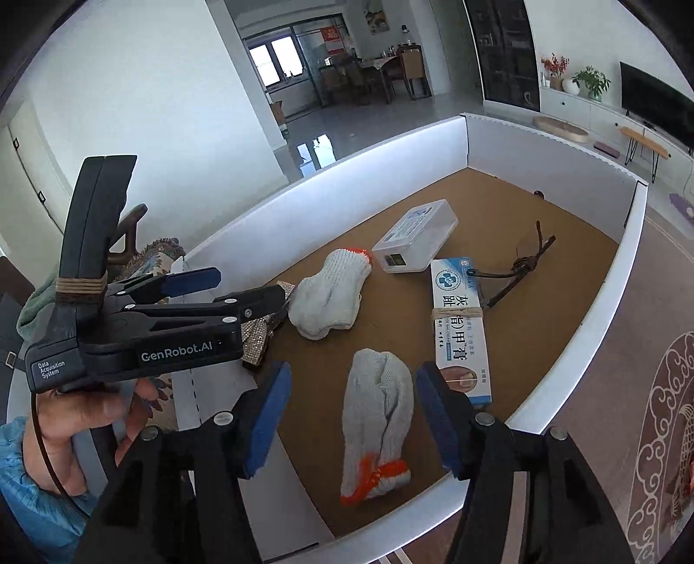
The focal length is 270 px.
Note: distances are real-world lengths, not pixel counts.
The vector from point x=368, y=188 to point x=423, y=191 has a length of 9 cm.
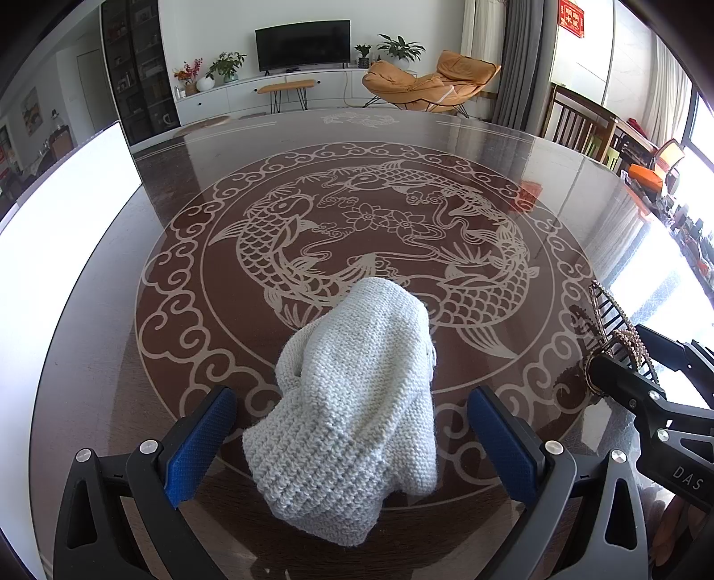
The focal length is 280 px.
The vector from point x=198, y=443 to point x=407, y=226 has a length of 17 cm.
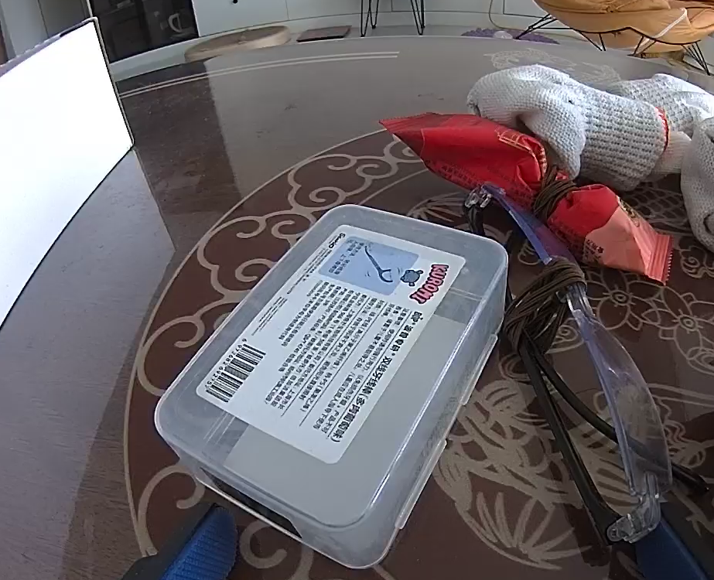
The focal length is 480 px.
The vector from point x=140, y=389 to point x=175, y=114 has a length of 27 cm.
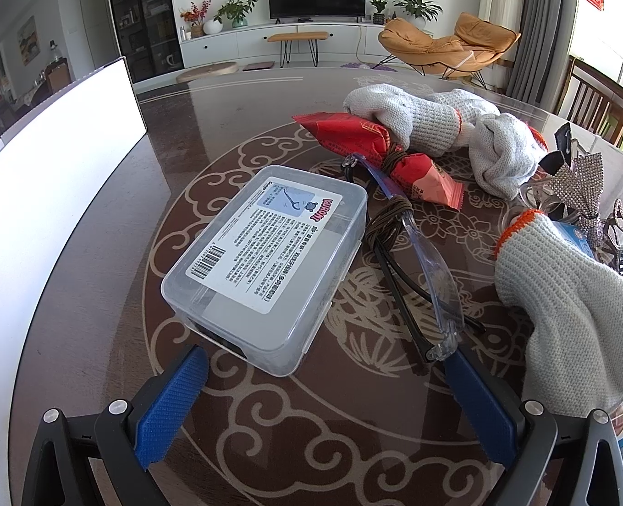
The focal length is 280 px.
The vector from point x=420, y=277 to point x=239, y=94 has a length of 32 cm.
